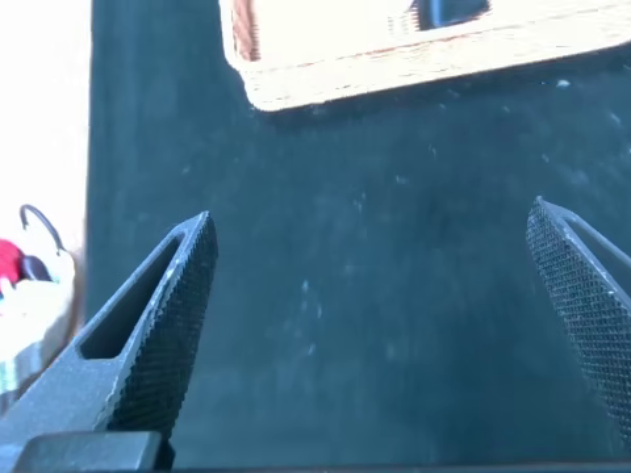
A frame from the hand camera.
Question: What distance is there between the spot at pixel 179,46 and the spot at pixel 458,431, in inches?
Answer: 19.0 in

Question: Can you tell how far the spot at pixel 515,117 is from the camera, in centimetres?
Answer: 39.6 cm

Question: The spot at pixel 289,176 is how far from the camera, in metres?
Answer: 0.419 m

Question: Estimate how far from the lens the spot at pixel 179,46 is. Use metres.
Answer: 0.487 m

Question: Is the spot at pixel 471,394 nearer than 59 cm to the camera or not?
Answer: Yes

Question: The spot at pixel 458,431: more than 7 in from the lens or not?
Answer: Yes

